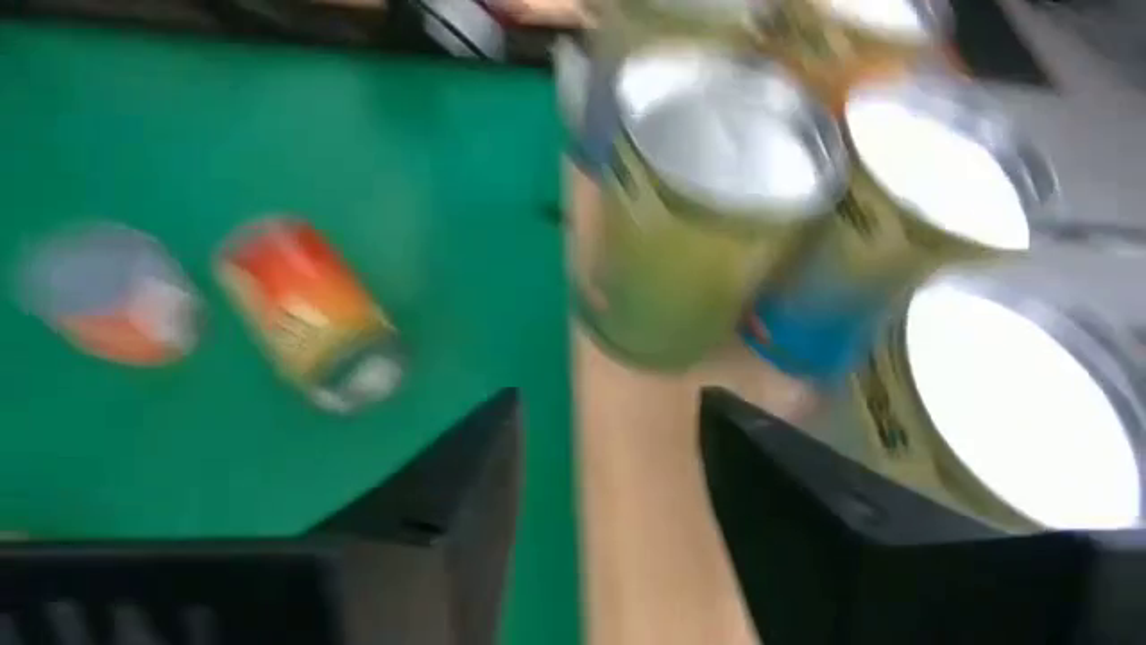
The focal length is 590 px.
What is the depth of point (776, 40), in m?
0.225
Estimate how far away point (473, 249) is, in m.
0.447
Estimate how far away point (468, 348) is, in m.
0.398
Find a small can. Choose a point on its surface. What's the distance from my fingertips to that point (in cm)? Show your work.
Where the fingertips would meet: pixel (627, 424), depth ≈ 10.9 cm
Small can: pixel (316, 319), depth ≈ 31.7 cm
Ahead = object depth - fingertip depth = 31.7 - 10.9 = 20.8 cm
Right of the fingertips ≈ -14.9 cm
Down from the fingertips ≈ -2.1 cm
Total distance = sqrt(ahead^2 + right^2 + down^2) = sqrt(20.8^2 + (-14.9)^2 + (-2.1)^2) = 25.7 cm
